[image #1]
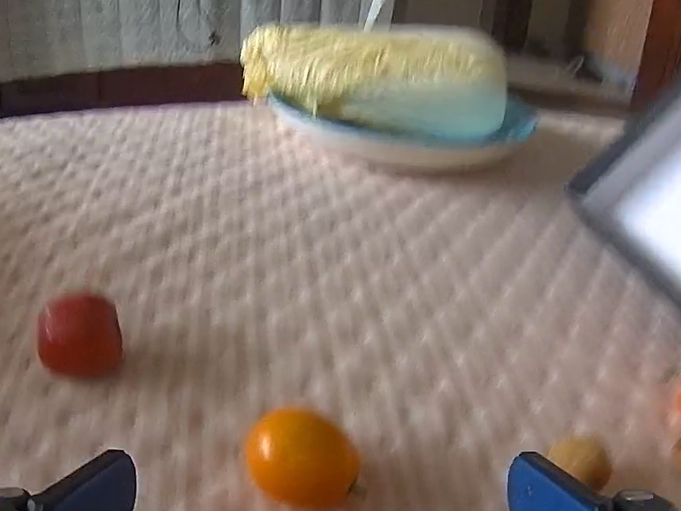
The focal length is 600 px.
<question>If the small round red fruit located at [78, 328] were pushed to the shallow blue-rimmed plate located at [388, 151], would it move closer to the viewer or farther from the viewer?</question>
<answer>farther</answer>
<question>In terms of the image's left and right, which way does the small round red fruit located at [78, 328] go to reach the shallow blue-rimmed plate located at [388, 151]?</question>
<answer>right</answer>
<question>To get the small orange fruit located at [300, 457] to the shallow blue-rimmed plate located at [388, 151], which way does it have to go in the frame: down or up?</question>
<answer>up</answer>
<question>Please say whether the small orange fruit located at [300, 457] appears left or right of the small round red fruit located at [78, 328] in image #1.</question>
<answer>right</answer>
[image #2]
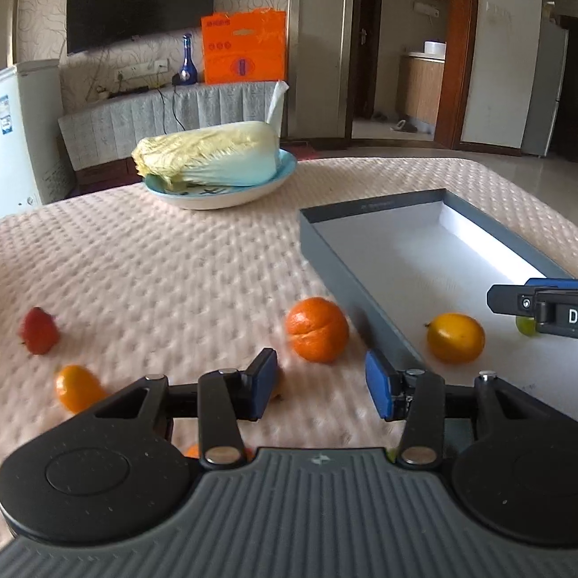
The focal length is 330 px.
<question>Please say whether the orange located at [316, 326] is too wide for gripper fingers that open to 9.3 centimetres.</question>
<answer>no</answer>
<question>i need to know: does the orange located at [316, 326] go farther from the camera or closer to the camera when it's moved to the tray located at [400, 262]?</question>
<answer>farther</answer>
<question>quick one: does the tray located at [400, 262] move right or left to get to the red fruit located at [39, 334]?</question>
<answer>left</answer>
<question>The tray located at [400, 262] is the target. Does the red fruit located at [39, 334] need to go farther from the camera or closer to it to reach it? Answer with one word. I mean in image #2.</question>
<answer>farther</answer>
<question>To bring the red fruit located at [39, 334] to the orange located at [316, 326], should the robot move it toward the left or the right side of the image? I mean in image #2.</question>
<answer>right</answer>
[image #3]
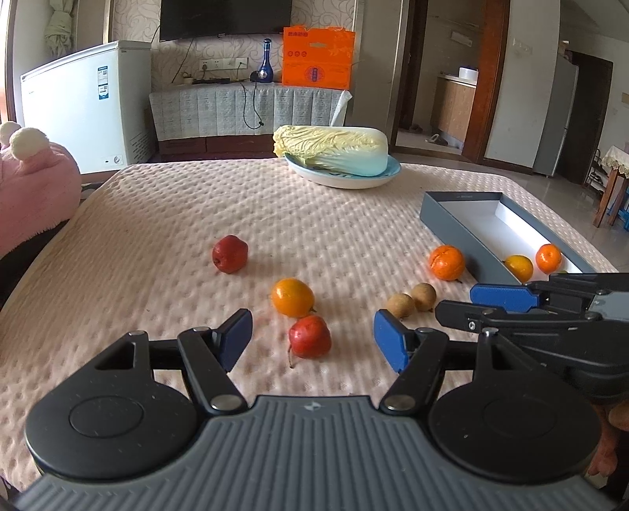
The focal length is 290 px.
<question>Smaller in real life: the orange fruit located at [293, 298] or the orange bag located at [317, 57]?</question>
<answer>the orange fruit</answer>
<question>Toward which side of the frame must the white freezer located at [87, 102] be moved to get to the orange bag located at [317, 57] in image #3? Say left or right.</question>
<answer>right</answer>
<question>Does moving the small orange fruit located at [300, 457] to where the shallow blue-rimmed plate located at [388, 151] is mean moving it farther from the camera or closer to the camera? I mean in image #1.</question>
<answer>farther</answer>
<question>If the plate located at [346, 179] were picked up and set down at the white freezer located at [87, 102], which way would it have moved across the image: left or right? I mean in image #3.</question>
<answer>left</answer>
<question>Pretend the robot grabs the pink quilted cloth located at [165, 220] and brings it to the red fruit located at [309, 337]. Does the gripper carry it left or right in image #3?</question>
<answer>right</answer>
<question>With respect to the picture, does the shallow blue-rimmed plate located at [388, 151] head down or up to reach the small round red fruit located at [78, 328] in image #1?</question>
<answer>down</answer>
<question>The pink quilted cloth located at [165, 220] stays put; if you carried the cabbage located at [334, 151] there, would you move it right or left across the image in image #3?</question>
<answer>left</answer>
